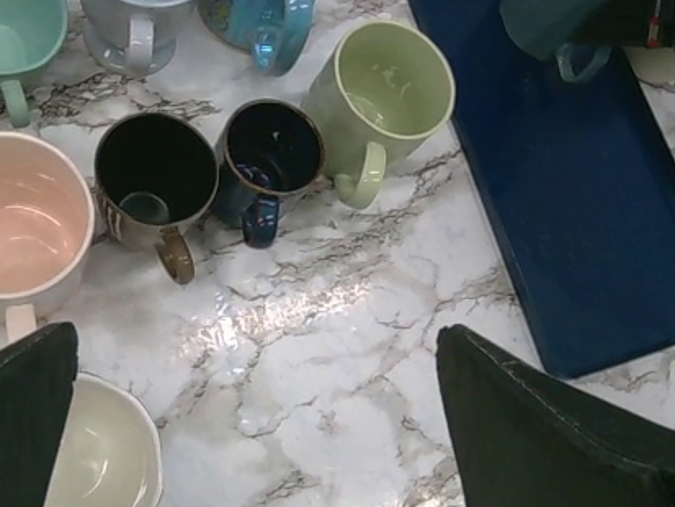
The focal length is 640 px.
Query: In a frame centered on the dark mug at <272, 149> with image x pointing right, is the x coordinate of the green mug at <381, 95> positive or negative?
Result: Positive
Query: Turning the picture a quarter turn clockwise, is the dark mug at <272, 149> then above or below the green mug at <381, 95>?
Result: Above
